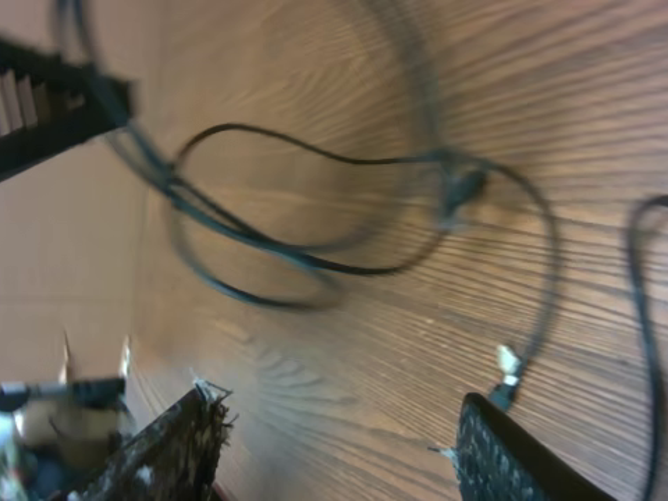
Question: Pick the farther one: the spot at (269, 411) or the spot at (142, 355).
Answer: The spot at (142, 355).

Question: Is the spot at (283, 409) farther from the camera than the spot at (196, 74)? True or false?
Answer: False.

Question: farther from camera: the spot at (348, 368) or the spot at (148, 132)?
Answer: The spot at (148, 132).

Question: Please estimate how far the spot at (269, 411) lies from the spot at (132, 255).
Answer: 53.2 centimetres.

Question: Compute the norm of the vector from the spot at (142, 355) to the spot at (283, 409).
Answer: 47.1 centimetres.

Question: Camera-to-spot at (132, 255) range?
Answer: 86.5 centimetres.

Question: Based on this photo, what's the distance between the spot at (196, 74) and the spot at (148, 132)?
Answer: 23.1 centimetres.

